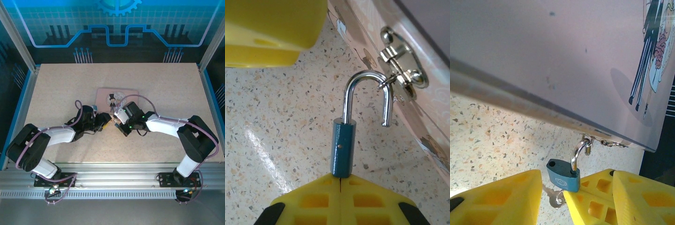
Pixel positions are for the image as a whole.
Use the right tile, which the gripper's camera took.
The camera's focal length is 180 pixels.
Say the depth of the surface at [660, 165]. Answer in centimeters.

64.0

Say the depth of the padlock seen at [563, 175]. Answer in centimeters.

13.1

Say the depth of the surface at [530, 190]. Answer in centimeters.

7.5

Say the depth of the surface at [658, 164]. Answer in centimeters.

64.4

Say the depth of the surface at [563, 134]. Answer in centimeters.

19.8

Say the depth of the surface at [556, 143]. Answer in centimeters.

19.1

